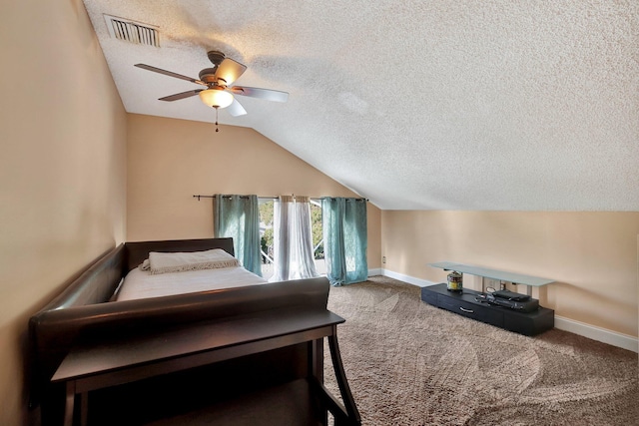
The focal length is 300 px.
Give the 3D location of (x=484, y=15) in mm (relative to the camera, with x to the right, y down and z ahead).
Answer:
(878, -1050, 1614)

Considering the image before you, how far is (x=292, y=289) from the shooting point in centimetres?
155

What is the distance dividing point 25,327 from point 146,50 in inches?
84.7

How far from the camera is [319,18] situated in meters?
1.90

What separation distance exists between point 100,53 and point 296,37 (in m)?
1.52

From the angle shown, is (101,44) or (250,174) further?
(250,174)

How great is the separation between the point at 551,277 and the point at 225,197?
13.8 ft

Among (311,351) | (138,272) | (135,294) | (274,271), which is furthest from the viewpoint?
(274,271)

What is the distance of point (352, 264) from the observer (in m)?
5.40

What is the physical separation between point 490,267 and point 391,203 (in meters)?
1.82

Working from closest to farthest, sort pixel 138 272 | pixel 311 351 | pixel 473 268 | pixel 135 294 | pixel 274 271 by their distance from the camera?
pixel 311 351, pixel 135 294, pixel 138 272, pixel 473 268, pixel 274 271

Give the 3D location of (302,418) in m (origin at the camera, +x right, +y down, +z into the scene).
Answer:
(-0.08, 0.94, 1.38)

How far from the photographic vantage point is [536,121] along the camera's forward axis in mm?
2156

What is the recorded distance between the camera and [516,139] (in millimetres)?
2398

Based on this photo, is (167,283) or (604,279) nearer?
(167,283)

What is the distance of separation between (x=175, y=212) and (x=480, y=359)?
3.93 m

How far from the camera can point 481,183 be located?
10.8ft

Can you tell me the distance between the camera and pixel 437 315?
369 centimetres

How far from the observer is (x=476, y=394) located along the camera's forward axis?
2.14 meters

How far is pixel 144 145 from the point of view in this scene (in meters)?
4.02

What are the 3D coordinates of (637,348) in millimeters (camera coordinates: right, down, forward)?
(2850, 1217, 2723)

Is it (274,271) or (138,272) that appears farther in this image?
(274,271)

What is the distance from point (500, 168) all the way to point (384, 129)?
1.15 meters
